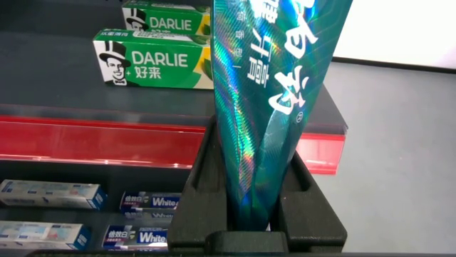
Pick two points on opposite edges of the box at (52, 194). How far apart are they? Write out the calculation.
True size ~ 5.9 cm
Edge pixels: (52, 206), (53, 182)
Size in pixels = sqrt((53 - 52)**2 + (206 - 182)**2) = 24 px
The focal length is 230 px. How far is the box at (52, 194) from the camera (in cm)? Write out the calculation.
Depth = focal length * true size / size in pixels = 230 * 5.9 / 24 = 56.5 cm
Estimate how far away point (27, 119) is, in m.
0.200
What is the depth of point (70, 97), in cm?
21.7
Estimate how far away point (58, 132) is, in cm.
20.3
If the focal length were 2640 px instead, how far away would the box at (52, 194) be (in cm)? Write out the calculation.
Depth = focal length * true size / size in pixels = 2640 * 5.9 / 24 = 649.0 cm
